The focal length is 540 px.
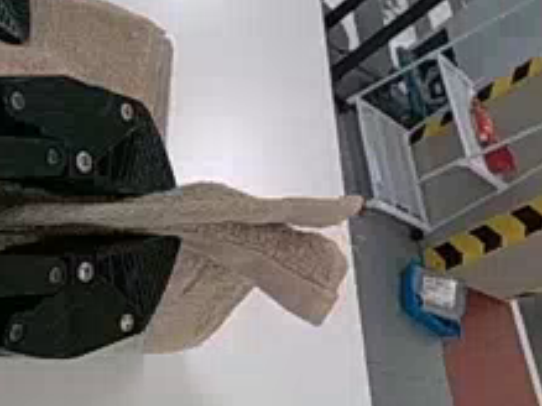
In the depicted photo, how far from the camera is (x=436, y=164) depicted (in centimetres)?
238.6

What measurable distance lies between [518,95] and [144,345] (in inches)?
88.18

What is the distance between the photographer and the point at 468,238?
2149mm

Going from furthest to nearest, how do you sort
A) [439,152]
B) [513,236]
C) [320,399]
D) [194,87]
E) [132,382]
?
[439,152], [513,236], [194,87], [320,399], [132,382]

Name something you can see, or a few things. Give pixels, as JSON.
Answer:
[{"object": "towel", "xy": [258, 263]}]

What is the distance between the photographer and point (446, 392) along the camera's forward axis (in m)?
2.00

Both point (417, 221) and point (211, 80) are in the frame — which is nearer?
point (211, 80)

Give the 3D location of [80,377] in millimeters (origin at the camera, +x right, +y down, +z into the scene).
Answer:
(-97, 91, 296)

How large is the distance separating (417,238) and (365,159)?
0.43 meters

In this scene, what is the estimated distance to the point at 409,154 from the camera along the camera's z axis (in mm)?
2463

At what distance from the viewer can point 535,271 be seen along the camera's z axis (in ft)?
7.76

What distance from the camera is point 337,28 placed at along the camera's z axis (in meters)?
2.68

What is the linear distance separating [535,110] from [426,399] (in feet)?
4.08

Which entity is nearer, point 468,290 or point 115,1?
point 115,1

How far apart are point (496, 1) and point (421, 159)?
0.83 meters

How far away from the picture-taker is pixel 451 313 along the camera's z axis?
2008 millimetres

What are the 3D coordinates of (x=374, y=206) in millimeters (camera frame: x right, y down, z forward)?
(417, 15, 2106)

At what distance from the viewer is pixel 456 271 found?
2.31 meters
